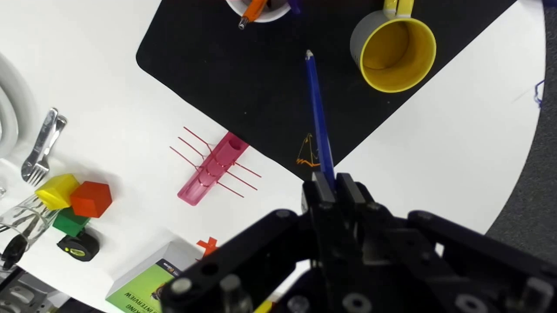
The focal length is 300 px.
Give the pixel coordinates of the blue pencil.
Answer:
(318, 113)

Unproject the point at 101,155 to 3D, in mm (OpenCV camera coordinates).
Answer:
(-327, -1, 565)

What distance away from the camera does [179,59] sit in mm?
456

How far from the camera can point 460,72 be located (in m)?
0.432

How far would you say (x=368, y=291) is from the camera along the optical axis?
7.5 cm

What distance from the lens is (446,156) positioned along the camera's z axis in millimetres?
503

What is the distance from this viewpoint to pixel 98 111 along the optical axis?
20.34 inches

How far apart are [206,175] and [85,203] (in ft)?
0.789

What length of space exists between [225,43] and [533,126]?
0.488 metres

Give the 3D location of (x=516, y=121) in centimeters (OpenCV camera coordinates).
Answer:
(37.5, -5.4, 46.1)

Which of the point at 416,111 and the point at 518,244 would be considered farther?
the point at 518,244

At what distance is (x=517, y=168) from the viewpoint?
1.646 ft

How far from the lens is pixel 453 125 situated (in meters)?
0.474

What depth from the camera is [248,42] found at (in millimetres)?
434

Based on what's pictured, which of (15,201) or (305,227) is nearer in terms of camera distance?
(305,227)

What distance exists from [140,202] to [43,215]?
176mm

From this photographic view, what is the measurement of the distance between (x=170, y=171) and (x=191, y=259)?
23.9cm
